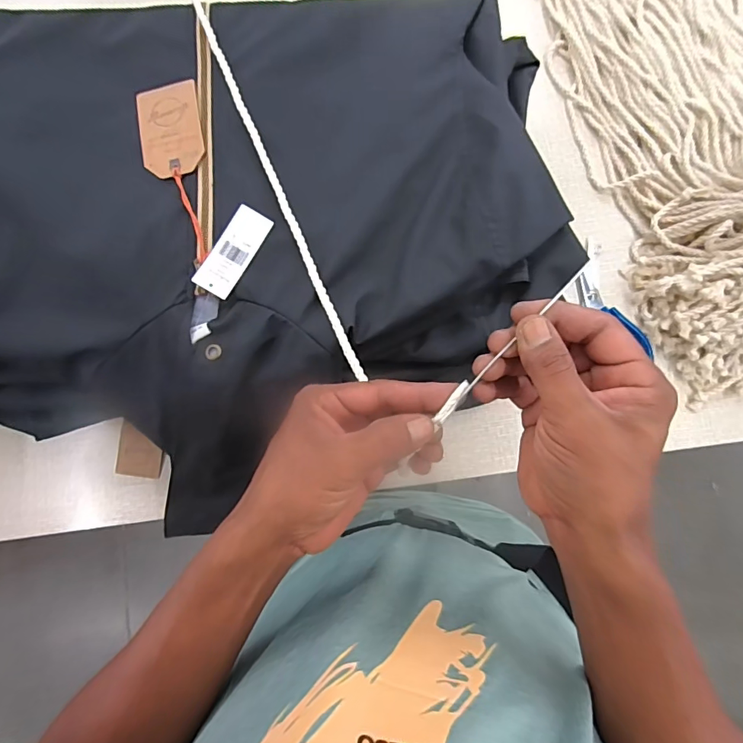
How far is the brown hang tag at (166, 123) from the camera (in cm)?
41.0
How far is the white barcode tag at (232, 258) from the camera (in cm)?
38.4
